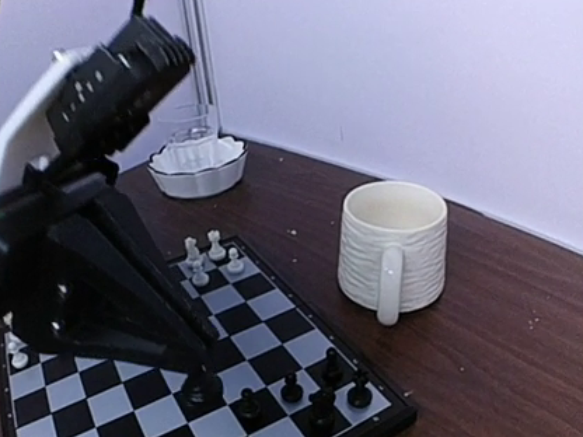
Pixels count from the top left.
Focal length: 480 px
Looking at the cream mug, how wide is it?
9.2 cm
From the black pawn near (359, 398), how far is the cream mug near (394, 231)?
13.4 cm
What's the camera depth reading for the black pawn near (359, 398)?
31.9 cm
How far does the camera sit from the board?
32.4 cm
